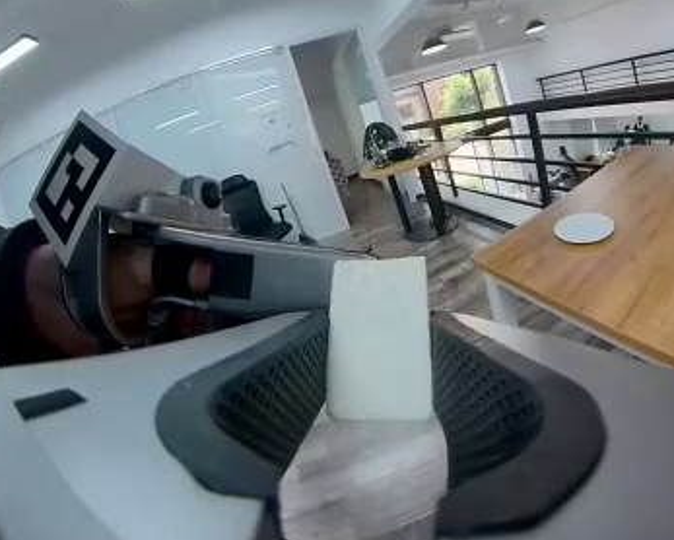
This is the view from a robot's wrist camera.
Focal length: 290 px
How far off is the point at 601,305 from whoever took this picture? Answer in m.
about 0.430m
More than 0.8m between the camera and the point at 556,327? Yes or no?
yes
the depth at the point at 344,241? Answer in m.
about 3.324m
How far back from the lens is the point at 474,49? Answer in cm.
about 475.5cm
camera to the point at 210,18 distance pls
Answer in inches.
about 91.9in
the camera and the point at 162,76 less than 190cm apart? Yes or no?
no
